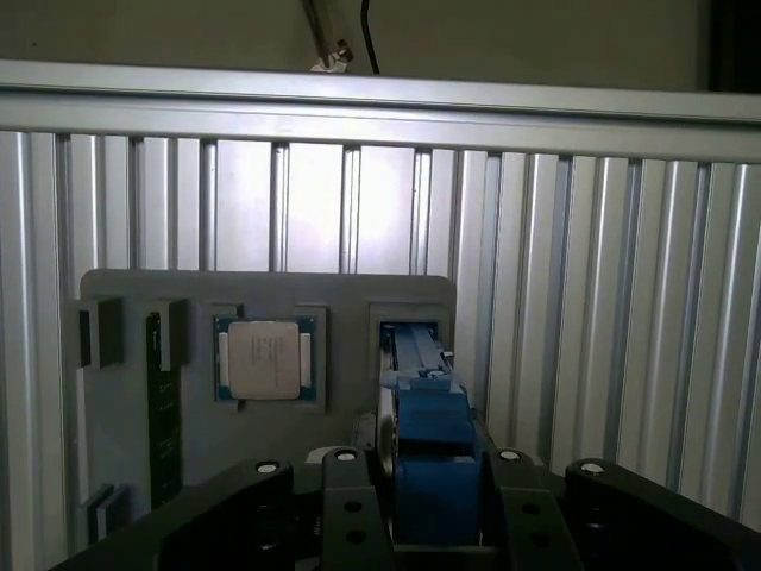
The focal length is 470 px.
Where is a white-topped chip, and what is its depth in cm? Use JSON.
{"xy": [263, 347], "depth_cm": 24.5}
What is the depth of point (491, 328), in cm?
26.8
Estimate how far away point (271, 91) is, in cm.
25.2
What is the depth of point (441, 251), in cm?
26.4
